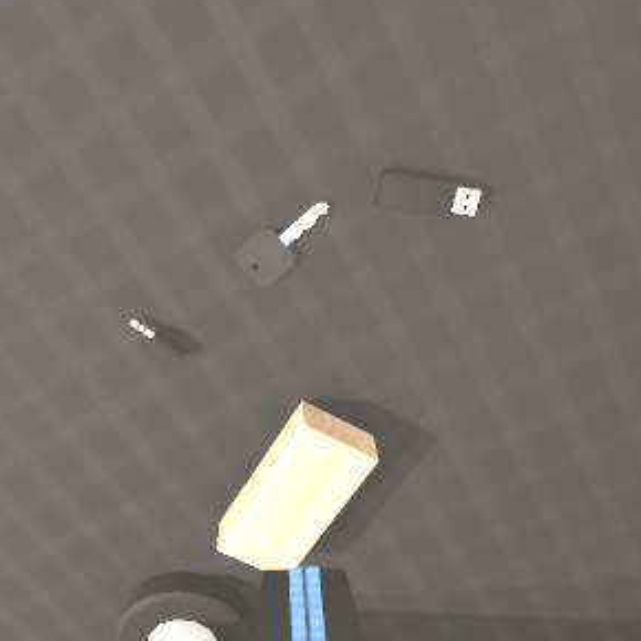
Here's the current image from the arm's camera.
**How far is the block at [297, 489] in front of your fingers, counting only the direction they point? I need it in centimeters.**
19.2 centimeters.

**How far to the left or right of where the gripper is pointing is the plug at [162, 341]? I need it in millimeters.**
63 millimeters left.

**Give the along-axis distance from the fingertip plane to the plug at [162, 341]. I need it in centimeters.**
21.2 centimeters.

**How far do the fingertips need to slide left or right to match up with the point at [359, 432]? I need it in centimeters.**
4.5 centimeters right.

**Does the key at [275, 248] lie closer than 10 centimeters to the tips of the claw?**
No.

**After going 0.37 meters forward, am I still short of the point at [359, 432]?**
No.

